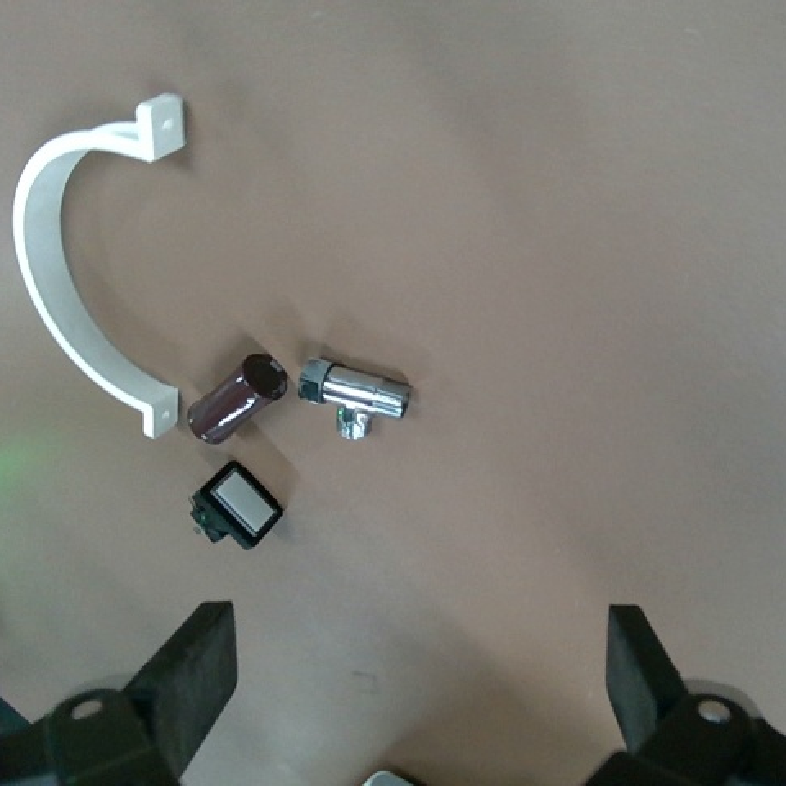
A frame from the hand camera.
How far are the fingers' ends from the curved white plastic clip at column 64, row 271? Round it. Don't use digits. Thirty-four centimetres.
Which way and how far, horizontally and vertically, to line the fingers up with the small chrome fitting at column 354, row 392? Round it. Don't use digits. Five centimetres to the left / five centimetres up.
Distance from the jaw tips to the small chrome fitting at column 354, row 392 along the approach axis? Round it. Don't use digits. Eighteen centimetres.
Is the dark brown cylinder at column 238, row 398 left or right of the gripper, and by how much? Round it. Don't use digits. Eleven centimetres to the left.
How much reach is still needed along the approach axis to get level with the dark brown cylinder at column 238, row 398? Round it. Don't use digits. Nineteen centimetres.
